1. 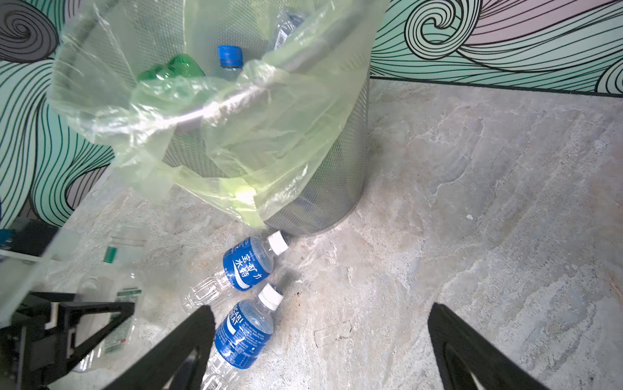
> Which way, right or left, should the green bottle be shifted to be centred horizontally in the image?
right
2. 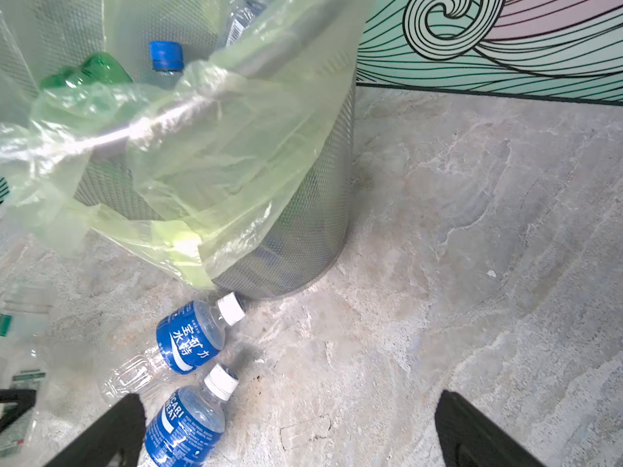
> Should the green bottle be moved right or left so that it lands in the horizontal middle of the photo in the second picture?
right
